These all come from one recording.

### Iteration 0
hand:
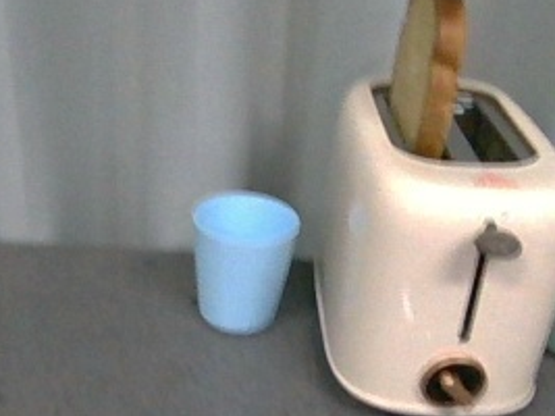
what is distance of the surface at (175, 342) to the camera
23.6 inches.
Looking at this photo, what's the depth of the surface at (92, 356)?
22.6 inches.
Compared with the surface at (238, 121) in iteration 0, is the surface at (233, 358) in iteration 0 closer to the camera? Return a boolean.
True

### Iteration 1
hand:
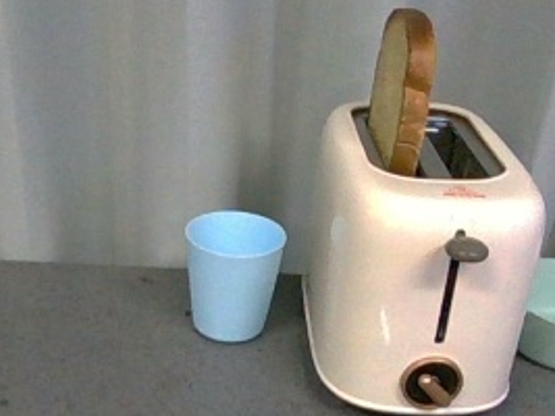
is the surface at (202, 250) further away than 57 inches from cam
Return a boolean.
False
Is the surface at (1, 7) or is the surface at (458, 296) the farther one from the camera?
The surface at (1, 7).
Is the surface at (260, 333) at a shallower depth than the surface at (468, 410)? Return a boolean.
False
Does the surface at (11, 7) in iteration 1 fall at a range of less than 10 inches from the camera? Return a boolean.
False
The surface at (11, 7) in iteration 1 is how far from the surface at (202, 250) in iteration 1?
9.5 inches.
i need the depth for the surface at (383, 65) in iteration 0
26.3 inches.
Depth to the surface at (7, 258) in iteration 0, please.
27.5 inches.
